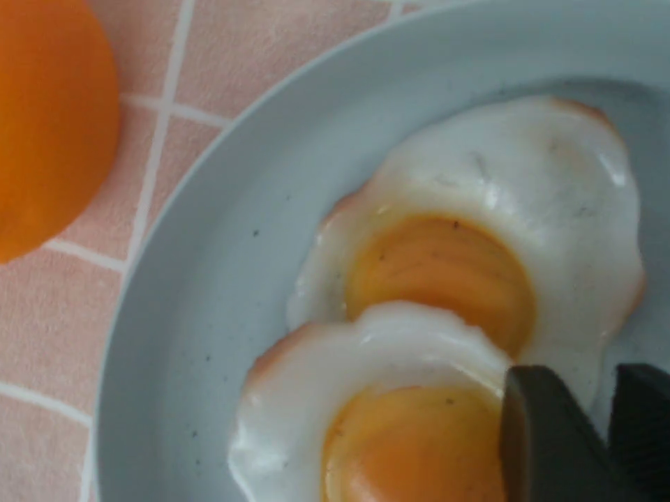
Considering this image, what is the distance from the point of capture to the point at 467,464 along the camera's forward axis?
0.126m

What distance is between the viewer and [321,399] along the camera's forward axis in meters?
0.135

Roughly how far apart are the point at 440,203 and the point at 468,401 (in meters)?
0.042

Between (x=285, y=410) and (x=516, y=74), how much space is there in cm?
8.7

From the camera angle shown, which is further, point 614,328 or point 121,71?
point 121,71

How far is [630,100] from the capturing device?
13.4 cm

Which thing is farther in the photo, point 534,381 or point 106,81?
point 106,81

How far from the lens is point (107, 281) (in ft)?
0.520

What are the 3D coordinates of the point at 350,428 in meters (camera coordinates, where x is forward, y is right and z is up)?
(0.132, 0.003, -0.037)

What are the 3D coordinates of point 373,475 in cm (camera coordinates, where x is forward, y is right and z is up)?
(12.9, 0.8, -4.6)

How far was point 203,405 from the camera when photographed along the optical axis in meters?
0.152

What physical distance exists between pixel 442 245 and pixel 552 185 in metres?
0.026

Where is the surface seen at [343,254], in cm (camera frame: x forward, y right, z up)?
(14.3, 0.2, -0.1)

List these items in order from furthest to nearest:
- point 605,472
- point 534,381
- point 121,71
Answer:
point 121,71, point 534,381, point 605,472

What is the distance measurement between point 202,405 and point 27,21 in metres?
0.090

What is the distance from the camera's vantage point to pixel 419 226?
0.456 ft

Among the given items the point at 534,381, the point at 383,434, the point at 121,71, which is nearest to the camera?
the point at 534,381

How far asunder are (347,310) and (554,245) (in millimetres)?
46

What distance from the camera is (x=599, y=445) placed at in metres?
0.085

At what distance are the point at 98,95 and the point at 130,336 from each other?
0.175ft

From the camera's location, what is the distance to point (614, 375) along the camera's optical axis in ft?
0.452

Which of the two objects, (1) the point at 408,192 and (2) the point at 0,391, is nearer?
(1) the point at 408,192

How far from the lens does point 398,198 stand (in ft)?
0.461
